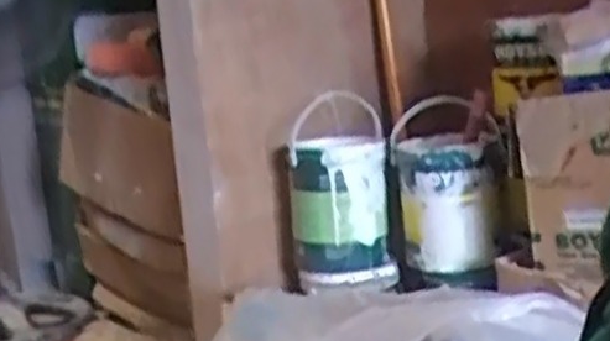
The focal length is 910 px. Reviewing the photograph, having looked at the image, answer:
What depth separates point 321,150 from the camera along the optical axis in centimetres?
157.9

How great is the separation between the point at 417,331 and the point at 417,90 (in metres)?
0.780

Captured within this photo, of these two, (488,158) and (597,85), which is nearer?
(597,85)

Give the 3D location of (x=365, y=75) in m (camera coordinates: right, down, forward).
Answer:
(0.129, -0.201, 1.933)

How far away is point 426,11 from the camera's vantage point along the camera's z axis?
6.160 ft

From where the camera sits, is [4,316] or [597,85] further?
[4,316]

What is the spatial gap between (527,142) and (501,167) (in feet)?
0.645

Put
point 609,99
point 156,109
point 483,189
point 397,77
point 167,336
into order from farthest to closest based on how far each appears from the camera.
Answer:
1. point 156,109
2. point 167,336
3. point 397,77
4. point 483,189
5. point 609,99

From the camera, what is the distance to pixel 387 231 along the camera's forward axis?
1598 mm

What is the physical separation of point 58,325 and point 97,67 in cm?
70.8

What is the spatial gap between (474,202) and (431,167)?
0.295 feet

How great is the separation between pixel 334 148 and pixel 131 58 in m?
0.913

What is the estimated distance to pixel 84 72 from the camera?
8.041 ft

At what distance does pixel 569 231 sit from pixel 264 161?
0.710 m

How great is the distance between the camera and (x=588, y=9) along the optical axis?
3.949ft

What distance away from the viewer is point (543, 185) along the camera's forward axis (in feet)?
4.217

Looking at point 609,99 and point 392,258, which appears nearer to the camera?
point 609,99

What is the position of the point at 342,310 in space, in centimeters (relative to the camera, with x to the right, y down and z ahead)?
(5.5, 20.8, 134.0)

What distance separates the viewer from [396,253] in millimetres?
1615

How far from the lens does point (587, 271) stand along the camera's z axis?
4.216 ft

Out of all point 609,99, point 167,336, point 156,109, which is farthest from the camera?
point 156,109

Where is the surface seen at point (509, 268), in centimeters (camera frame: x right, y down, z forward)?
(32.0, 15.4, 140.9)

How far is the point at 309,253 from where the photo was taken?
63.23 inches
